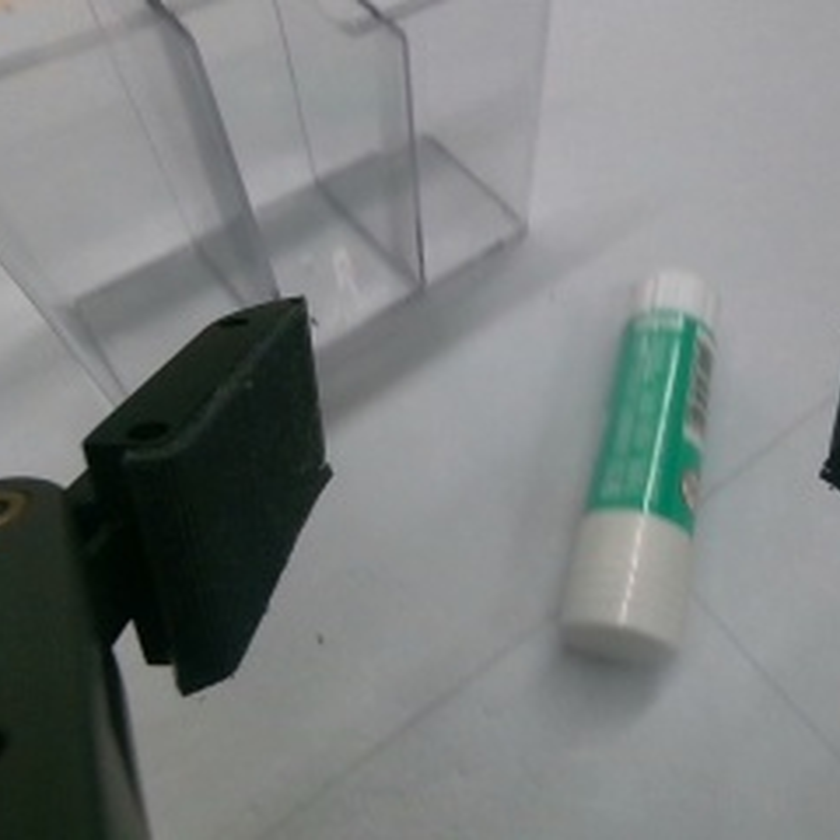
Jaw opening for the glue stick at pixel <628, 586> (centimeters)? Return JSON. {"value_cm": 2.2}
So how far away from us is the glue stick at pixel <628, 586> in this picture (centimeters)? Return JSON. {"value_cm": 15.3}
